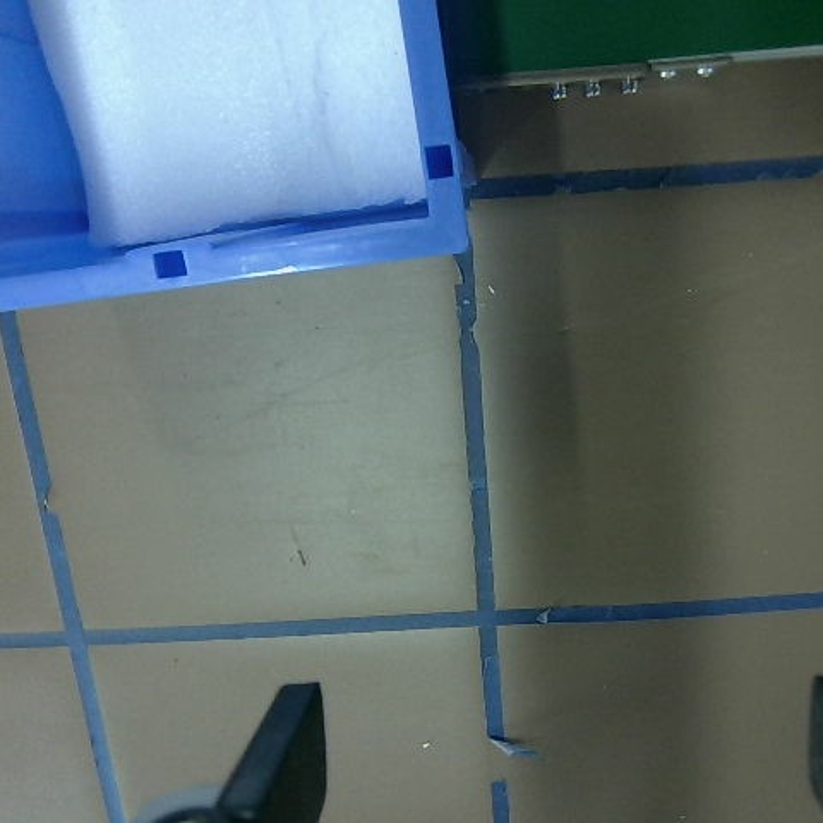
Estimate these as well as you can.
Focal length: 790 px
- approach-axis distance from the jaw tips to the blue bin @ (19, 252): 0.178 m.
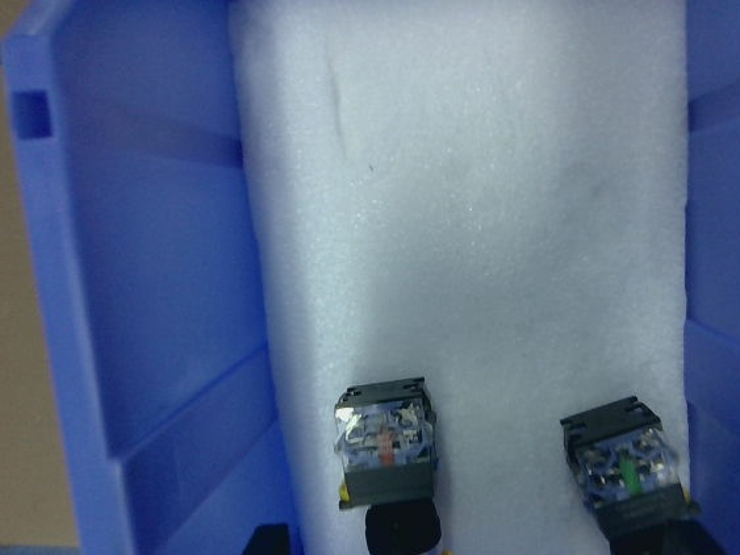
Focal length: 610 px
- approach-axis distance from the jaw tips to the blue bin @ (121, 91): 0.018 m.
